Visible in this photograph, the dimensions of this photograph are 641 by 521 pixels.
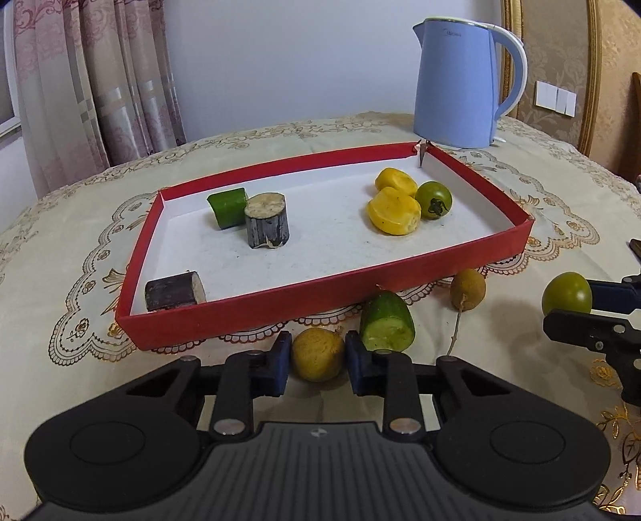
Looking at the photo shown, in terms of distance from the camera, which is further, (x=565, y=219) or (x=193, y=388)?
(x=565, y=219)

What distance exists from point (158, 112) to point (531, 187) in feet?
3.76

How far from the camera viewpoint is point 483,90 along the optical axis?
0.38 metres

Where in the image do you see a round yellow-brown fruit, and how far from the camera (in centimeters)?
(317, 354), 13.1 centimeters

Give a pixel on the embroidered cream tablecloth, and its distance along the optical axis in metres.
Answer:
(80, 249), 0.277 metres

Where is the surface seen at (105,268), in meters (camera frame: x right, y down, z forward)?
(-0.210, 0.002, 0.242)

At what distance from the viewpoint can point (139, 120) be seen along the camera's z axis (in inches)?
30.43

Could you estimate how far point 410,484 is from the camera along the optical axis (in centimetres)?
4.3

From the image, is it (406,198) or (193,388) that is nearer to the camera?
(193,388)

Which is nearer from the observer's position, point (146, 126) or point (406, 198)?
point (406, 198)

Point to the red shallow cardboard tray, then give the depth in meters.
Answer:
[321, 297], 0.174 meters

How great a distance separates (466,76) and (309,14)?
840 millimetres

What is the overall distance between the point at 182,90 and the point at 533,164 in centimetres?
128.0

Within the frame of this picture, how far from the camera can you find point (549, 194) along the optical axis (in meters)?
0.31

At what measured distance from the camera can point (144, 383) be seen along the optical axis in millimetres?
76

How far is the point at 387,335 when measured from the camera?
0.491 feet

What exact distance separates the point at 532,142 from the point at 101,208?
823mm

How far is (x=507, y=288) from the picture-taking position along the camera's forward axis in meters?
0.20

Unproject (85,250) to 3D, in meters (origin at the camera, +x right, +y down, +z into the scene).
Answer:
(-0.271, -0.019, 0.273)

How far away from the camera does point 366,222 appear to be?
264mm
